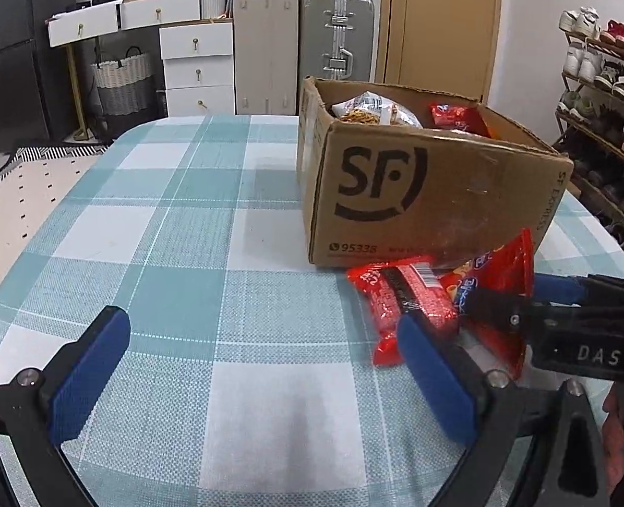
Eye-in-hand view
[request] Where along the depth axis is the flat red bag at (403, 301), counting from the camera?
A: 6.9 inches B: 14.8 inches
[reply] A
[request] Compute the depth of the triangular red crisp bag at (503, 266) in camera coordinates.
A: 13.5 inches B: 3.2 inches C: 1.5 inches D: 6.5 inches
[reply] D
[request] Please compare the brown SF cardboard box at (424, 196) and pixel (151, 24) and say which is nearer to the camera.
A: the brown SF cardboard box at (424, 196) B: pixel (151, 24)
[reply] A
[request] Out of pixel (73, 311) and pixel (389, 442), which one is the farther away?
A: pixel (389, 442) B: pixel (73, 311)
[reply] B
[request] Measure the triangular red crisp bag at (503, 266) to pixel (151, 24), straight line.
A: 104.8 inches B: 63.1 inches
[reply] B
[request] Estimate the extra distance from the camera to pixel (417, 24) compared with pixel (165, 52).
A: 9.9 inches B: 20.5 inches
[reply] B
